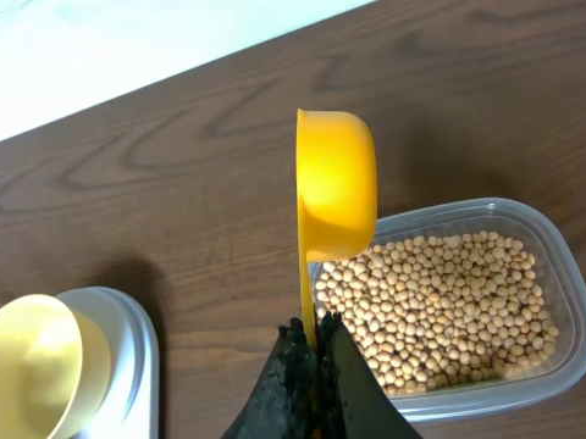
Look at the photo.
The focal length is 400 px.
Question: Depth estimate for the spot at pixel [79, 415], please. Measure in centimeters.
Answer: Roughly 28.5 cm.

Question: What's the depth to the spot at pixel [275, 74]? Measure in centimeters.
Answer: It's roughly 44.4 cm from the lens.

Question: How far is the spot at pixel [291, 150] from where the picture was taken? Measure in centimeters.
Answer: It's 39.7 cm away.

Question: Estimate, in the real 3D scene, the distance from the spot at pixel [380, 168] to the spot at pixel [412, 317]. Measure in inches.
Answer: The distance is about 6.1 in.

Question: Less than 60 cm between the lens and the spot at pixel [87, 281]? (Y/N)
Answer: Y

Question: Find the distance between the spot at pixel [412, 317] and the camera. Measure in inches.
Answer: I'd say 9.8 in.

